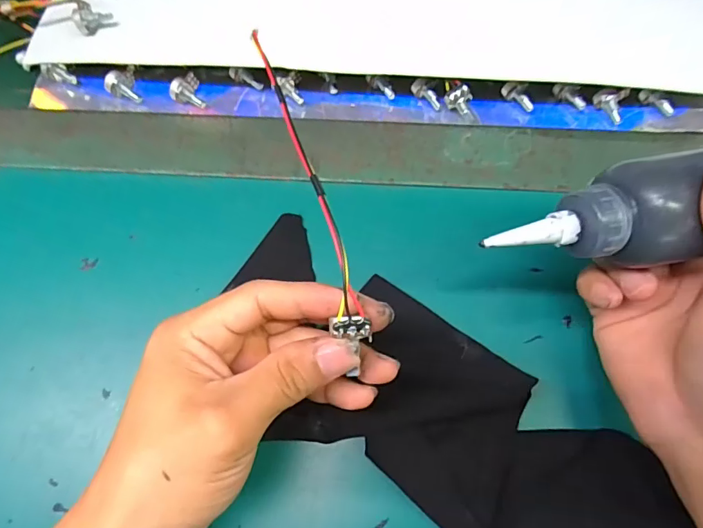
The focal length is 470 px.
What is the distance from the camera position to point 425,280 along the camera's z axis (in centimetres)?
28.7

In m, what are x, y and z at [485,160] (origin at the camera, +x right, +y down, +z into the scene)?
(0.089, -0.069, 0.309)

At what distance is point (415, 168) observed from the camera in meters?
0.306

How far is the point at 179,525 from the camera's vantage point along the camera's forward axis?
0.163 m

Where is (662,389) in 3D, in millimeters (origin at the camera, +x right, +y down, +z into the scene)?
(138, 55, 206)

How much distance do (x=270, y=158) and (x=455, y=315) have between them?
15.8cm

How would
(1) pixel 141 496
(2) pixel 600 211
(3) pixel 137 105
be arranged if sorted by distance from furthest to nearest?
(3) pixel 137 105, (2) pixel 600 211, (1) pixel 141 496

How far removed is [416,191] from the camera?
30.2cm

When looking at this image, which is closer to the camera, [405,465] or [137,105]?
[405,465]

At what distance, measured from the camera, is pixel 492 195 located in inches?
11.61

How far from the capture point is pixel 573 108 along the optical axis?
0.328 m

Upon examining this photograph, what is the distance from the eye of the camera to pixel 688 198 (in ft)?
0.617

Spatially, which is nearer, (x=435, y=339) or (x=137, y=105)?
(x=435, y=339)

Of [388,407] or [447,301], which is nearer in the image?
[388,407]

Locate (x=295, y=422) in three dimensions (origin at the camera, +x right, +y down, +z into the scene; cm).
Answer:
(-2.9, 8.3, 24.3)

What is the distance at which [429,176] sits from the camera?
1.000 feet

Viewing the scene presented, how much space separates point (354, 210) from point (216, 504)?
0.188 metres

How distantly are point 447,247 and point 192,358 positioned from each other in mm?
172

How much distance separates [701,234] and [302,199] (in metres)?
0.207

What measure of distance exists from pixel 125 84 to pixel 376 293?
240mm

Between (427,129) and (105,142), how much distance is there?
0.726 feet

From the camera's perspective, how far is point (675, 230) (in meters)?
0.188

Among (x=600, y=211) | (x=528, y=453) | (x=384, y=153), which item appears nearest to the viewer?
(x=600, y=211)
